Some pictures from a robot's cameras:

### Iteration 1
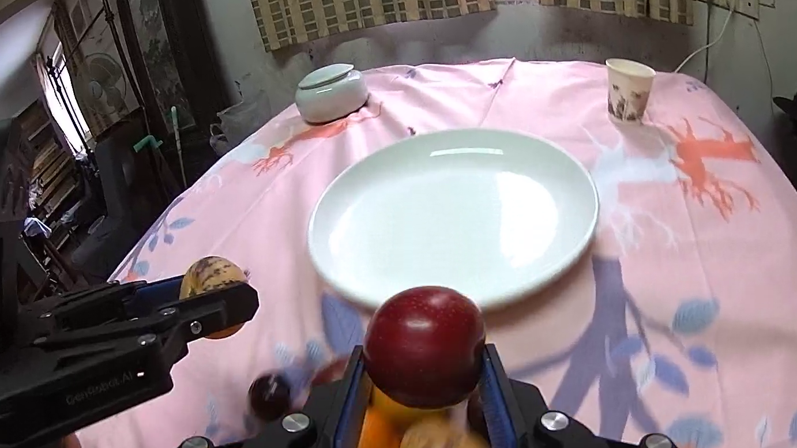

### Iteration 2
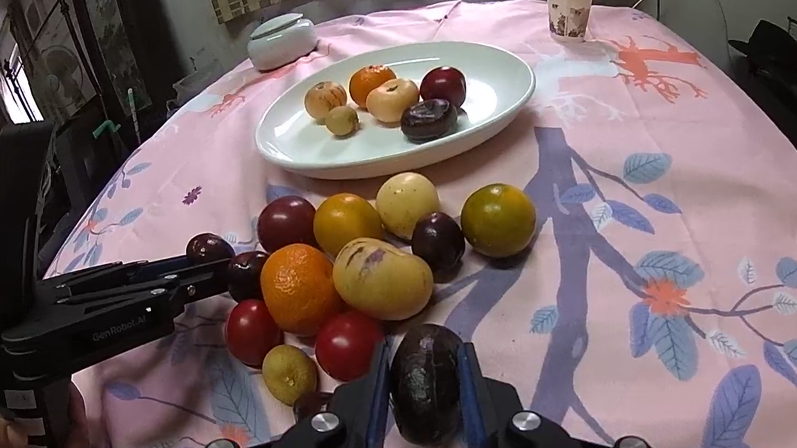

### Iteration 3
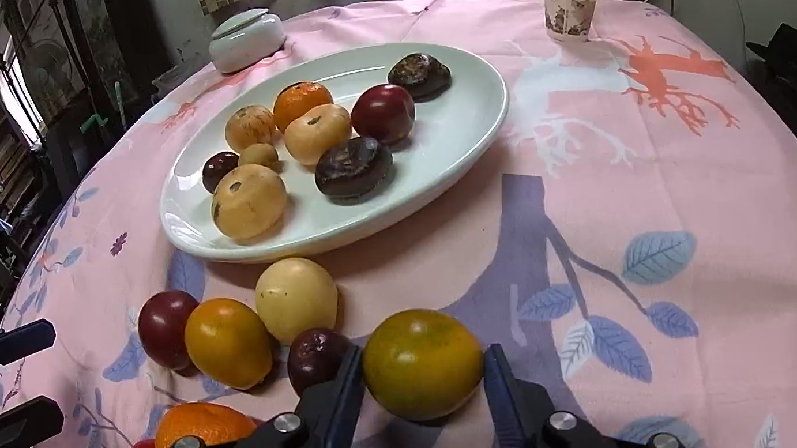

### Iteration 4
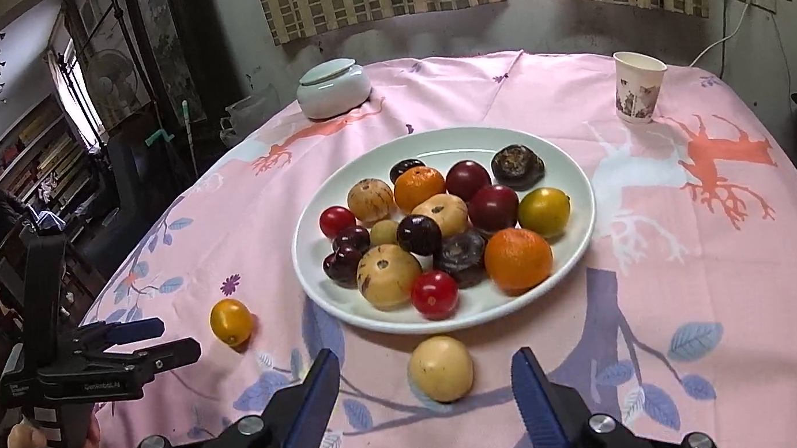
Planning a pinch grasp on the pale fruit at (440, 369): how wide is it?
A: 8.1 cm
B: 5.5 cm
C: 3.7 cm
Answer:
C
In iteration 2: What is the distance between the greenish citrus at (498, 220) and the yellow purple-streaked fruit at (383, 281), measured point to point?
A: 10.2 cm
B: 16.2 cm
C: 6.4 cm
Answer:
C
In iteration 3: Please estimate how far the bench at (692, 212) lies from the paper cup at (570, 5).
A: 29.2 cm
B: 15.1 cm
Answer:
A
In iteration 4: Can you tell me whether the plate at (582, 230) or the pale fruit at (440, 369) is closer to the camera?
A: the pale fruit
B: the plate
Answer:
A
